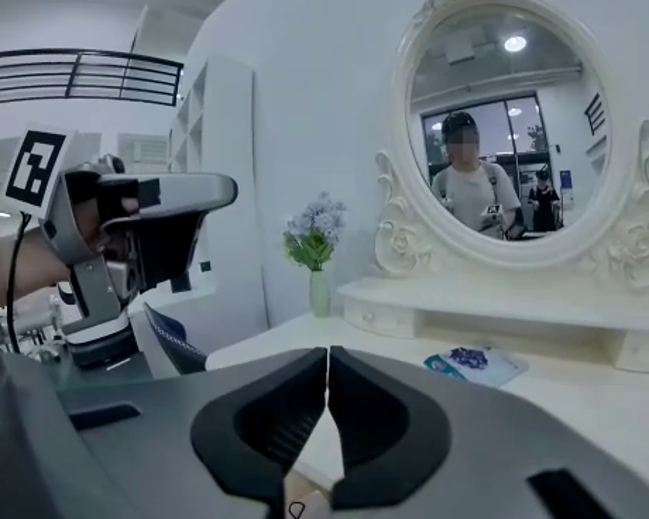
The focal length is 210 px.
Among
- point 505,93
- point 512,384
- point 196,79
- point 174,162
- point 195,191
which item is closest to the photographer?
point 195,191

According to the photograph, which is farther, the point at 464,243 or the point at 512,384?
the point at 464,243

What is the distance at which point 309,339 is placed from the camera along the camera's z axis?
457 mm

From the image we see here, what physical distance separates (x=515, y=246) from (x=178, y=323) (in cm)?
105.9

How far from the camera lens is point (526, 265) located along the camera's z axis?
0.307m

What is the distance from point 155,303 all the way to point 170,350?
446 mm

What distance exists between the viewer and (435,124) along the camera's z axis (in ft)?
1.349

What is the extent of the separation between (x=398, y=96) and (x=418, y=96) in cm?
5.1

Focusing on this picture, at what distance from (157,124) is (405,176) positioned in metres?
3.174

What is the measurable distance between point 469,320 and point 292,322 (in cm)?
41.7

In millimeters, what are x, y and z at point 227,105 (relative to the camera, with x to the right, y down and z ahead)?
(-479, -740, 840)

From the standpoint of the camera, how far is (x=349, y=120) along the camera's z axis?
56.1 centimetres

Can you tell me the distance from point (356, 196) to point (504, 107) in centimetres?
43.7

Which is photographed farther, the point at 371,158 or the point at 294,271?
the point at 294,271

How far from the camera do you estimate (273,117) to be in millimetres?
820

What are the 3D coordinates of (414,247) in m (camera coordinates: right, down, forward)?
(0.206, -0.026, 0.466)

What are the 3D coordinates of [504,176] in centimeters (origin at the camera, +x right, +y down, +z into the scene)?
(37.4, -16.7, 34.1)

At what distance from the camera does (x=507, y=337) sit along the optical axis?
0.331 metres

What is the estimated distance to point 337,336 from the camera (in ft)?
1.509

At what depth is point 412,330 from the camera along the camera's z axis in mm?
402

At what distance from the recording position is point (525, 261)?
1.010ft

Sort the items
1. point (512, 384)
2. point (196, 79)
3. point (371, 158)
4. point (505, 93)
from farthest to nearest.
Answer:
point (196, 79), point (371, 158), point (505, 93), point (512, 384)

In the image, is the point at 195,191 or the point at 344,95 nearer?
the point at 195,191
